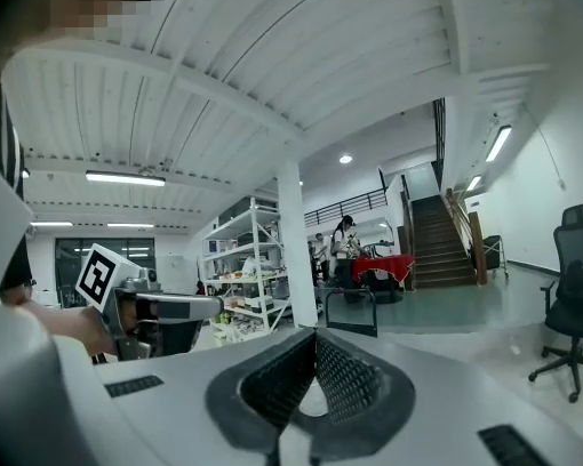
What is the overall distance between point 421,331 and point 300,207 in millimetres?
2070

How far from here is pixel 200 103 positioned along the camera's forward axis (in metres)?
1.550

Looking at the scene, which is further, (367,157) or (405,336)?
(367,157)

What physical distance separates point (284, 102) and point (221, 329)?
3630 millimetres

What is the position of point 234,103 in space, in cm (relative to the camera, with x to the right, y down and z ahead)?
(-57.6, -124.3, 146.7)

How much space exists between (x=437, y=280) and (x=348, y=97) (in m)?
3.329

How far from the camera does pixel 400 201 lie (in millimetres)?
4334

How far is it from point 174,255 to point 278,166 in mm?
4882

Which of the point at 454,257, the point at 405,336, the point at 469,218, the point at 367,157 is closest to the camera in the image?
the point at 405,336

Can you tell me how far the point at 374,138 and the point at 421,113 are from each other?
2.003 meters

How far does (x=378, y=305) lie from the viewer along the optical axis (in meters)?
2.368

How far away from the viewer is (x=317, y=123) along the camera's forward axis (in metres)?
2.043

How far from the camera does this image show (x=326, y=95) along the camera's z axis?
1.606 m

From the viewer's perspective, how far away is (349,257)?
9.304 ft

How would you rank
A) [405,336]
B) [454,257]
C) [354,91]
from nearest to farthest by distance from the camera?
[405,336] < [354,91] < [454,257]

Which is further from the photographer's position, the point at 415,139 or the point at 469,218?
the point at 415,139

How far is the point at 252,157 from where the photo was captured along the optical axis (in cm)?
269.1

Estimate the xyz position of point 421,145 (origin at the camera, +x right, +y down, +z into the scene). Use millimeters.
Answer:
(4830, -3496, 5184)

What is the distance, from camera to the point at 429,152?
5939 mm

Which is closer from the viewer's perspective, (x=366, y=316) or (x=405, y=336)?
(x=405, y=336)

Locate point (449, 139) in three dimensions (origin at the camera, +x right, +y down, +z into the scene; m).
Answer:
(2.722, -1.745, 2.130)

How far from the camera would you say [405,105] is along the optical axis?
1362mm

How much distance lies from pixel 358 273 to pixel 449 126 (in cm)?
286.7
